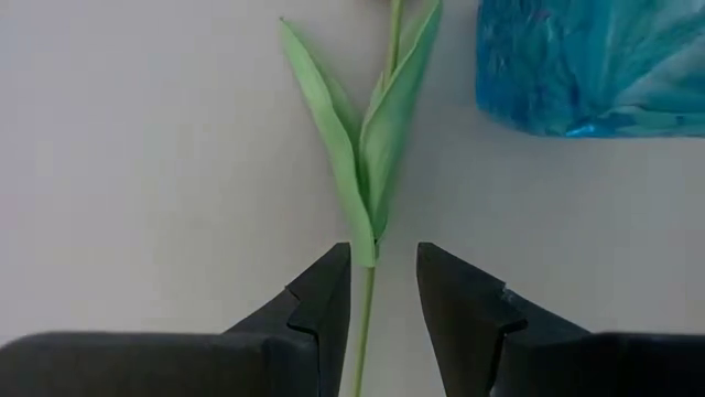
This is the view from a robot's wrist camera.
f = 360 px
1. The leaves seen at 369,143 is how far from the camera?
129 millimeters.
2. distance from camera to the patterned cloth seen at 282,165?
No patterned cloth visible.
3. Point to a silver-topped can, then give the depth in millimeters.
Not visible.
